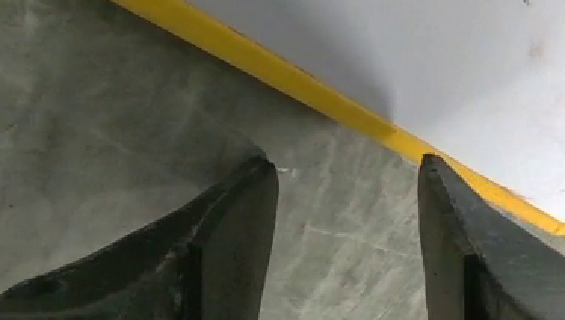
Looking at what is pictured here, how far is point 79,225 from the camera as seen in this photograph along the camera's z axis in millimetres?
142

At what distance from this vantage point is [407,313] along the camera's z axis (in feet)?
0.79

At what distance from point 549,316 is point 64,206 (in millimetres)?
102

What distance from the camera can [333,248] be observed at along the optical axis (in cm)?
18.9

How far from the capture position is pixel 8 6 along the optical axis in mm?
104

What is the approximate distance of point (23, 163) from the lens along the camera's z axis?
0.12m

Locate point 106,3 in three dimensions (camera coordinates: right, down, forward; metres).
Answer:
(-0.029, -0.026, 0.111)

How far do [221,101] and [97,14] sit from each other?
0.108 ft

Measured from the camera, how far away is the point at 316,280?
7.73 inches

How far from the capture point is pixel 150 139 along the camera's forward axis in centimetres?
13.4

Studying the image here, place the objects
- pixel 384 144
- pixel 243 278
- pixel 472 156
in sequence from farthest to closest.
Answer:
pixel 472 156, pixel 384 144, pixel 243 278

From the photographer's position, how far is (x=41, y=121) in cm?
12.1

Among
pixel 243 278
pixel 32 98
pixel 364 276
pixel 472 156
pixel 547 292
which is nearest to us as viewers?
pixel 547 292

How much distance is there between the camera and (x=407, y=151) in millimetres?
171

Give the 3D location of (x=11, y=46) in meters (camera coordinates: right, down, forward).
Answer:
(-0.043, -0.019, 0.109)

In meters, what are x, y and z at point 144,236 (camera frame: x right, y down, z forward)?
(-0.020, 0.011, 0.100)

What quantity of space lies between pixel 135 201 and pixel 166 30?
41 mm

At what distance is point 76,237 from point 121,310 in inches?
2.97

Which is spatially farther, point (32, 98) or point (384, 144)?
point (384, 144)

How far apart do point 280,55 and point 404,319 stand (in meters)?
0.14

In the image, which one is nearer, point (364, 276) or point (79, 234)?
point (79, 234)
